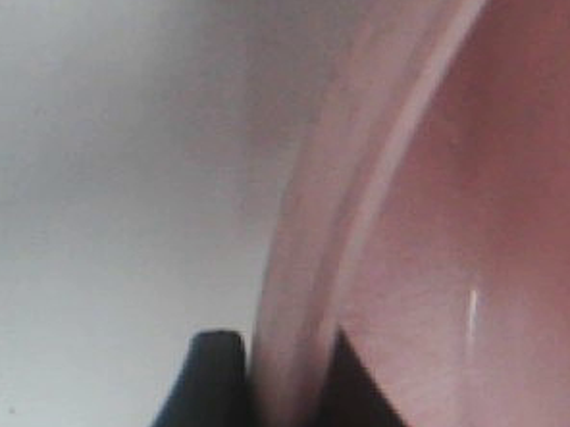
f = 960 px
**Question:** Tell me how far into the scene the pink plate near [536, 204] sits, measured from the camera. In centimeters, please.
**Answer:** 13.7

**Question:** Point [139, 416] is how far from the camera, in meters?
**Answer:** 0.172

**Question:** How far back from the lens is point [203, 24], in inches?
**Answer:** 5.7

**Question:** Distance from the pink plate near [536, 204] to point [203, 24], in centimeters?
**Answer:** 5.6

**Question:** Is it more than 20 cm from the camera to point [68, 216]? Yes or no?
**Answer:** no

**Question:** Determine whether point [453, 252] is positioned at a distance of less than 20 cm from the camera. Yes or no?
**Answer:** yes

